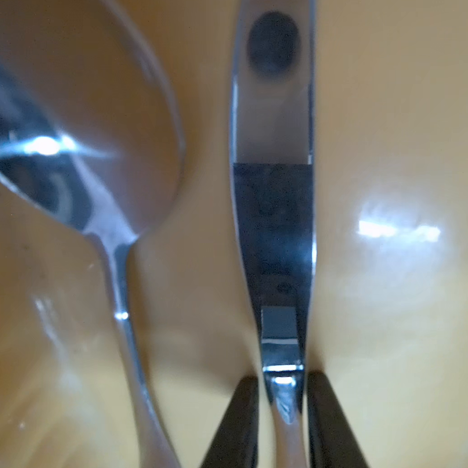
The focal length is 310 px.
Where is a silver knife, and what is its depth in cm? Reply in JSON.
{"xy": [272, 75], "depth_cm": 5.1}
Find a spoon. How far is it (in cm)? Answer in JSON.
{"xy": [97, 114], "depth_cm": 5.2}
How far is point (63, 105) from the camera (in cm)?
5.0
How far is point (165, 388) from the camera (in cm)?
9.2
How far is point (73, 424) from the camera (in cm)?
9.2
